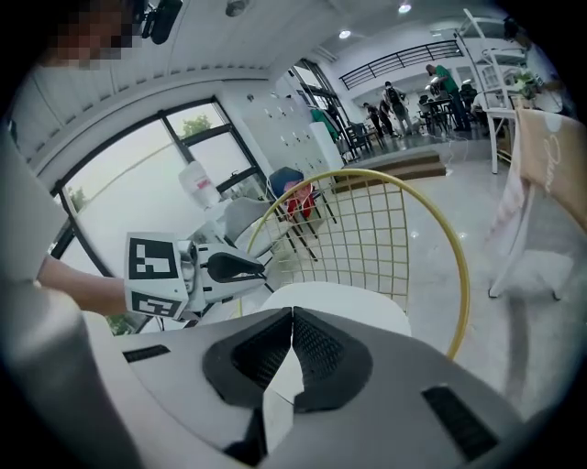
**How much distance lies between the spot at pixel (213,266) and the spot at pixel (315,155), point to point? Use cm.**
238.7 centimeters.

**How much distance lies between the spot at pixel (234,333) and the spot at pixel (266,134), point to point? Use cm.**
221.1 centimeters.

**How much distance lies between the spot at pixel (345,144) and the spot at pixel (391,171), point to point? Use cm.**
216.9 centimeters.

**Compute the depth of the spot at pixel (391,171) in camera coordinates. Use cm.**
173.8 centimeters.

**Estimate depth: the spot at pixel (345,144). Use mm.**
3235 millimeters.

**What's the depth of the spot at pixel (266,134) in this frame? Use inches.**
64.7 inches.

